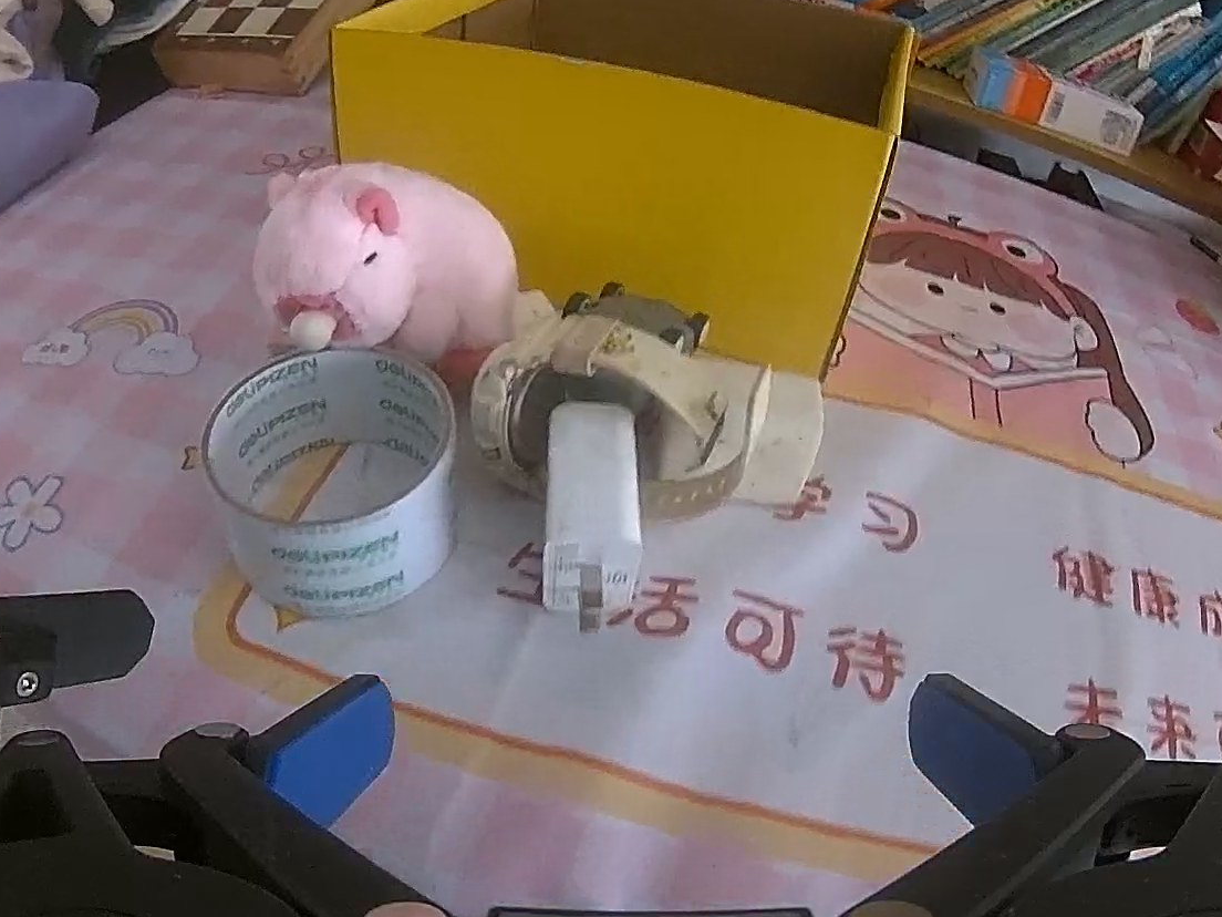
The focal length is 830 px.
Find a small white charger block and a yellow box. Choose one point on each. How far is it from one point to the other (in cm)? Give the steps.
Small white charger block: pixel (591, 461), depth: about 24.2 cm
Yellow box: pixel (695, 145), depth: about 28.9 cm
Difference across the image: about 12.4 cm
Depth difference = 28.9 - 24.2 = 4.7 cm
Total distance = sqrt(difference across the image^2 + depth difference^2) = sqrt(12.4^2 + 4.7^2) = 13.3 cm
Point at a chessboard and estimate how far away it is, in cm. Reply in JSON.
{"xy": [259, 31], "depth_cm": 48.6}
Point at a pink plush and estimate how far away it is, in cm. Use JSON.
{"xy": [370, 256], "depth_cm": 24.0}
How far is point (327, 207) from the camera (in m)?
0.230
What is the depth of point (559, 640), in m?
0.250
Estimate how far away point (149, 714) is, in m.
0.211
